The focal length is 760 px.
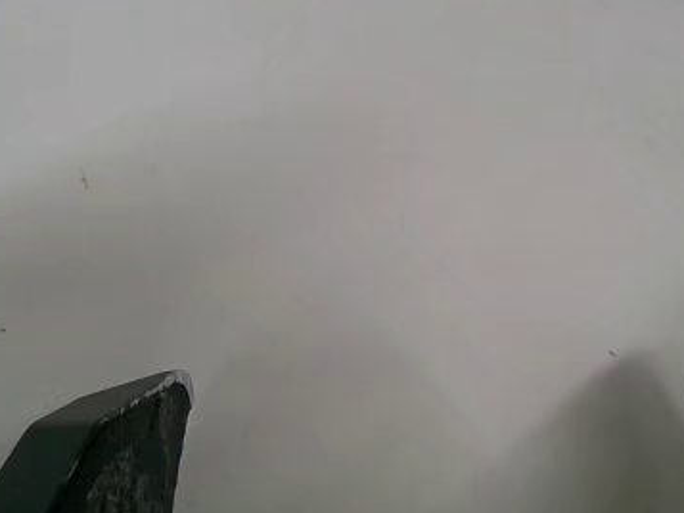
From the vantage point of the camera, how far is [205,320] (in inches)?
4.69

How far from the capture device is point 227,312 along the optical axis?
12.0cm

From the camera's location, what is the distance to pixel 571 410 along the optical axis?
0.359ft

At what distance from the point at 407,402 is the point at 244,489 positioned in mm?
27

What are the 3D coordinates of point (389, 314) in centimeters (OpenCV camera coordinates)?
(0.8, 0.9, 12.0)

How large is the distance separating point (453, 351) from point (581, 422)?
22 mm

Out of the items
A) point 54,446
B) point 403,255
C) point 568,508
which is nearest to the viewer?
point 54,446

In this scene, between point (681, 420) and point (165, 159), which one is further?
point (165, 159)

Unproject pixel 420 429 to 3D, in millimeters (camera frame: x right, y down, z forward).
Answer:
(12, 25, 108)

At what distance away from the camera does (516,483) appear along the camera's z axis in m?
0.103

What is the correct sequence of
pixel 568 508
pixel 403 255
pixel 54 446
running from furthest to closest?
pixel 403 255, pixel 568 508, pixel 54 446

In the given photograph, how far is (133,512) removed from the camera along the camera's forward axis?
0.077 metres

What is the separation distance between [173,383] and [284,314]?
1.19 inches

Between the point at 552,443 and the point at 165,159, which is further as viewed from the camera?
the point at 165,159

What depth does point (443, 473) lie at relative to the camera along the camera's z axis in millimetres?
104

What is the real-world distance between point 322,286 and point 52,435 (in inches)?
2.30

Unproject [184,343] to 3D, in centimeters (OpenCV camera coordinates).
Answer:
(-2.4, 1.4, 11.6)

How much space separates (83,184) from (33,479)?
0.080m

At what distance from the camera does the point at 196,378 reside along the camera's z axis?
113 mm

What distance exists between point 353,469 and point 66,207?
0.227 ft

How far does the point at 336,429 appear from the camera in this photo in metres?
0.108

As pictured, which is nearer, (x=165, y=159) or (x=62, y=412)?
(x=62, y=412)

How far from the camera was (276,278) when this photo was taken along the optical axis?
0.124 meters
